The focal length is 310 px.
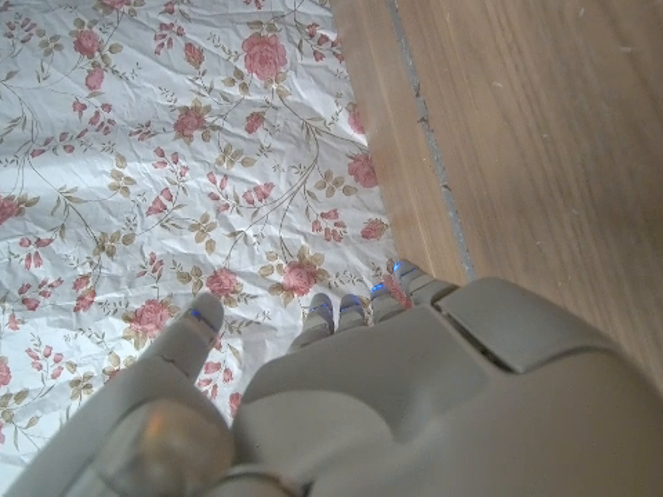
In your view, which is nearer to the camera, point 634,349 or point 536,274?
point 634,349

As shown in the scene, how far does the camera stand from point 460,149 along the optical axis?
22.9cm

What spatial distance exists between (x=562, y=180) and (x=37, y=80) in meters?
0.82

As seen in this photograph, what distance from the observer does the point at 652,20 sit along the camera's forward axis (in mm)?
94

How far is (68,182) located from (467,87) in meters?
0.65

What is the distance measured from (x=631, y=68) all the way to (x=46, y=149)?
2.478 ft

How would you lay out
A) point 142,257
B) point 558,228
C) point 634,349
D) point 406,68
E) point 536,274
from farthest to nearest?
point 142,257
point 406,68
point 536,274
point 558,228
point 634,349

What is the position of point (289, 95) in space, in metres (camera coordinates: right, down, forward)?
(-0.077, -0.256, 0.571)

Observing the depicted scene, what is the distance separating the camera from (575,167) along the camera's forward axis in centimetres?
13.4

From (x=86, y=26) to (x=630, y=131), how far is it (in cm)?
80.8

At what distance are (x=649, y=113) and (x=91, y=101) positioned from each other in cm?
75.1

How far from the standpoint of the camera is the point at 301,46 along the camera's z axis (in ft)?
1.88

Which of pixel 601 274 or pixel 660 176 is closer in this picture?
pixel 660 176

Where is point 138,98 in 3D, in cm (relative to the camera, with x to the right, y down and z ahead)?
(-35.3, -25.2, 57.6)

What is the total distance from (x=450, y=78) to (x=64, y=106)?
0.69 m

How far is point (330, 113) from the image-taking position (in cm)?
56.2

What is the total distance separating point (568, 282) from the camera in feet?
0.50

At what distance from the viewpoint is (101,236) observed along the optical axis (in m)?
0.53

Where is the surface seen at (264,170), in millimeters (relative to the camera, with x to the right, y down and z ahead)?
(-115, -123, 534)

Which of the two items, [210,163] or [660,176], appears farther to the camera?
[210,163]

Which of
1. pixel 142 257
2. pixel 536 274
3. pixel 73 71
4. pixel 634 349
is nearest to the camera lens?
pixel 634 349

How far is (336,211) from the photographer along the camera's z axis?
52.4 cm

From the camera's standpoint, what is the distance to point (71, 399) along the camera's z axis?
47.7cm
